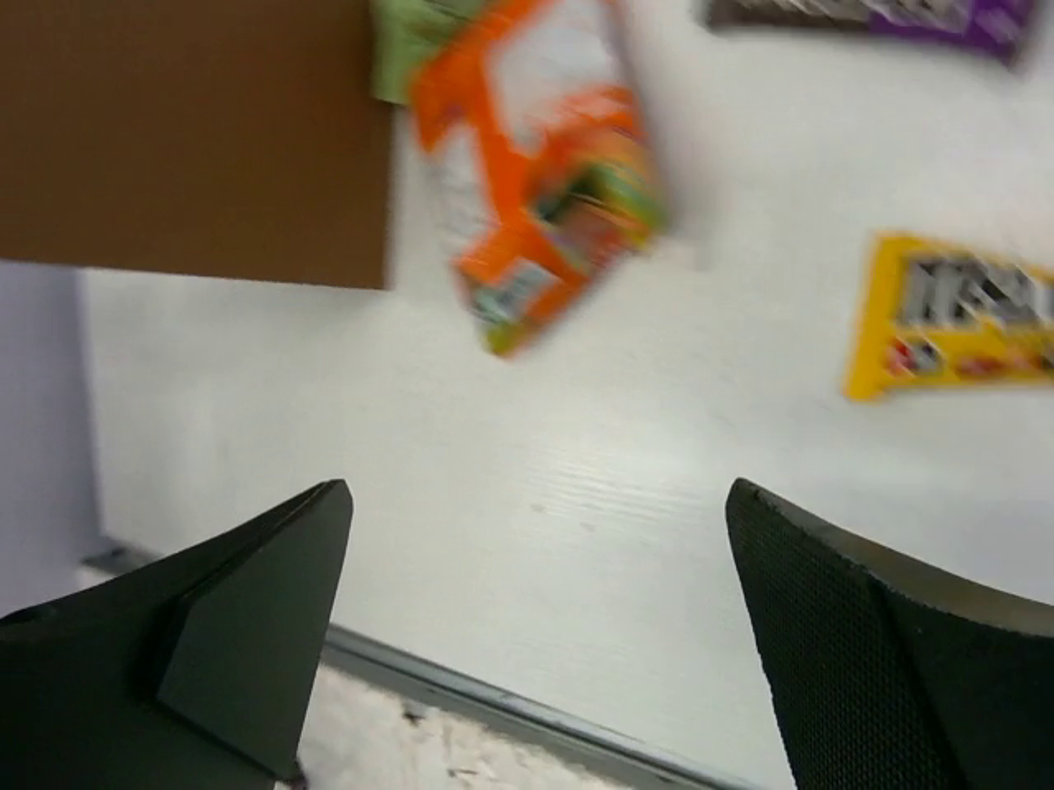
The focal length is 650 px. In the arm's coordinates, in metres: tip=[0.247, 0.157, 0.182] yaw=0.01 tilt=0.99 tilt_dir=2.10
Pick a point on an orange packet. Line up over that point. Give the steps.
Orange packet: at (529, 124)
Where the gripper would land: (765, 428)
Error right in the picture ≈ -0.084 m
Error up in the picture ≈ 0.131 m
Picture right, in the arm's axes = (cos(yaw), sin(yaw)) = (cos(0.01), sin(0.01)) = (1.000, 0.010)
Picture up, in the arm's axes = (-sin(yaw), cos(yaw)) = (-0.010, 1.000)
Move = error right * picture right + error up * picture up = -0.084 * (1.000, 0.010) + 0.131 * (-0.010, 1.000) = (-0.085, 0.130) m
Target = tip + move = (0.247, 0.157) + (-0.085, 0.130) = (0.162, 0.287) m
Length of the move = sqrt((-0.085)^2 + 0.130^2) = 0.155 m
Lined up before moving (within 0.02 m)? 0.155 >= 0.02, so no
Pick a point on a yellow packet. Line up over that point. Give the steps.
Yellow packet: at (957, 316)
Where the gripper would land: (765, 428)
Error right in the picture ≈ 0.070 m
Error up in the picture ≈ 0.043 m
Picture right, in the arm's axes = (cos(yaw), sin(yaw)) = (cos(0.01), sin(0.01)) = (1.000, 0.010)
Picture up, in the arm's axes = (-sin(yaw), cos(yaw)) = (-0.010, 1.000)
Move = error right * picture right + error up * picture up = 0.070 * (1.000, 0.010) + 0.043 * (-0.010, 1.000) = (0.070, 0.044) m
Target = tip + move = (0.247, 0.157) + (0.070, 0.044) = (0.317, 0.201) m
Length of the move = sqrt(0.070^2 + 0.044^2) = 0.083 m
Lined up before moving (within 0.02 m)? 0.083 >= 0.02, so no
